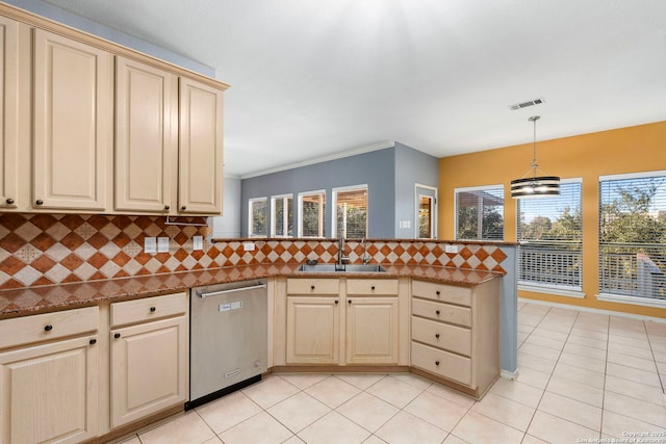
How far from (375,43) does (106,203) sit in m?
2.29

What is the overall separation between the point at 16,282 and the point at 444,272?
121 inches

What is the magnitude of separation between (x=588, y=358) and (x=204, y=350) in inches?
146

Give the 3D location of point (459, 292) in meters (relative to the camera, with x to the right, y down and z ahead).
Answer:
(0.99, 0.56, 2.26)

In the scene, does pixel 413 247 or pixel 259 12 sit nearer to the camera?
pixel 259 12

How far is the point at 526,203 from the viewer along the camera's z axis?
207 inches

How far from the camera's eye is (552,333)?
3.69 m

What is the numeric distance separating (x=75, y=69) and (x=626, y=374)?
16.1 ft

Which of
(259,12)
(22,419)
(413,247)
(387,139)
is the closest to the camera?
(22,419)

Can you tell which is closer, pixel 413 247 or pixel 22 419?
pixel 22 419

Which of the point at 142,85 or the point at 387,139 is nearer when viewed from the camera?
the point at 142,85

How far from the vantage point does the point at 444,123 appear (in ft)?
13.8

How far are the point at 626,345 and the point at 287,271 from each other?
12.8 ft

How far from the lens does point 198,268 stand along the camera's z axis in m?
2.60

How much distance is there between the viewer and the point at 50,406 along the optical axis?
4.99 feet

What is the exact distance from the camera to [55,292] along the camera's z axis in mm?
1746

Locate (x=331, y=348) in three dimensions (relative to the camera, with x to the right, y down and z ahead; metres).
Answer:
(-0.01, 1.12, 2.54)

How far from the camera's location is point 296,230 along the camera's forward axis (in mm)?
7105

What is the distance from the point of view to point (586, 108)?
3.61m

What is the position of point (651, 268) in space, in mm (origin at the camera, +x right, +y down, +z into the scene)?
(4561, 670, 4125)

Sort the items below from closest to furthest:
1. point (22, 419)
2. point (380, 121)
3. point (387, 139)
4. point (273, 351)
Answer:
1. point (22, 419)
2. point (273, 351)
3. point (380, 121)
4. point (387, 139)

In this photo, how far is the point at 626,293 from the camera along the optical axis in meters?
4.29

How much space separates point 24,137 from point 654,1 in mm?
3950
